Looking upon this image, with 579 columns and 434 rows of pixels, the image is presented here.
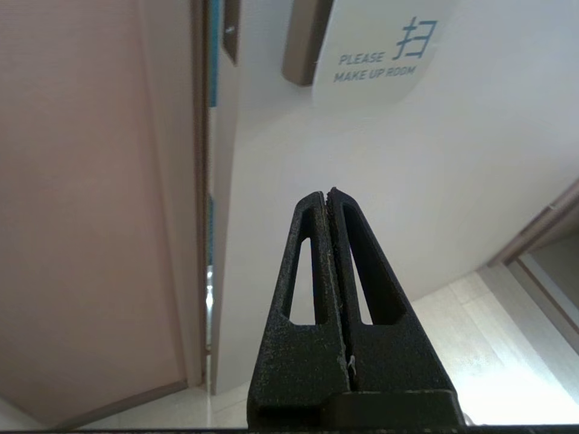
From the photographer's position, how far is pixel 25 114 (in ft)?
1.028

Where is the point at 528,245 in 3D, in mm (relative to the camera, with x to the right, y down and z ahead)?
(717, 85, 1173)

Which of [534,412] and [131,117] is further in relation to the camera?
[534,412]

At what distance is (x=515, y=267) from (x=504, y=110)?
898 millimetres

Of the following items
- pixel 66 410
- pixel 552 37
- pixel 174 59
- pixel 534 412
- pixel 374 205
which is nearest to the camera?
pixel 174 59

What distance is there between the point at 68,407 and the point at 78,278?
0.458 m

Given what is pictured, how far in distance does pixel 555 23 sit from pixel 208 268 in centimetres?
48.8

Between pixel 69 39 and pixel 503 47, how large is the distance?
0.406m

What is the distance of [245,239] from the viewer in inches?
18.34

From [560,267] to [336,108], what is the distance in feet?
4.149

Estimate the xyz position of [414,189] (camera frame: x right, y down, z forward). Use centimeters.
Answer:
(18.0, -3.9, 56.9)

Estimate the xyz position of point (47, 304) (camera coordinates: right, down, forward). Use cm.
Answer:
(-31.4, 11.4, 50.6)

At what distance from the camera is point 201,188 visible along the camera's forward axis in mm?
407

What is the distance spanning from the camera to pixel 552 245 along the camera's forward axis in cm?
124.9

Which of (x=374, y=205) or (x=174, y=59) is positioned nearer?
(x=174, y=59)

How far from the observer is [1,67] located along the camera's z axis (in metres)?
0.281

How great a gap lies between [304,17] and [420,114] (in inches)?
8.92

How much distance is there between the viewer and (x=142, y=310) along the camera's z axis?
24.14 inches

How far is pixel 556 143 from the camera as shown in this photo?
70.4 cm

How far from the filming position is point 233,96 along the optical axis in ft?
1.013

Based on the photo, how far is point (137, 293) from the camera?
574 millimetres

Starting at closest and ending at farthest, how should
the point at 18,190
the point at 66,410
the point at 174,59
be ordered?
the point at 174,59 → the point at 18,190 → the point at 66,410

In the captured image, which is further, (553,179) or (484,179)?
(553,179)
